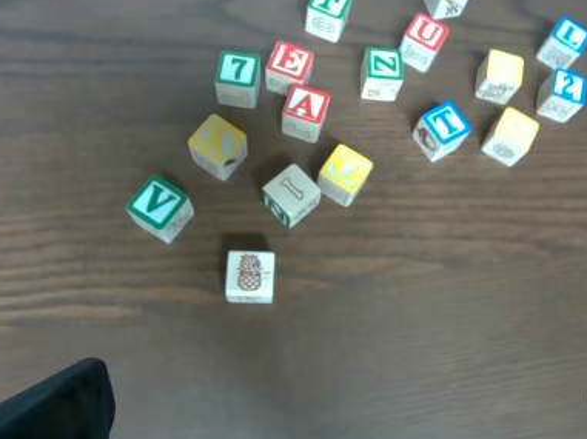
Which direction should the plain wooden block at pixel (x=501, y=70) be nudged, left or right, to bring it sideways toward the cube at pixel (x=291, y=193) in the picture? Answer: left
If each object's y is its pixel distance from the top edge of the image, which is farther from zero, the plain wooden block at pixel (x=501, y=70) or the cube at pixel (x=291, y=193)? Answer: the cube
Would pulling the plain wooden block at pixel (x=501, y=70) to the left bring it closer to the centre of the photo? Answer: yes
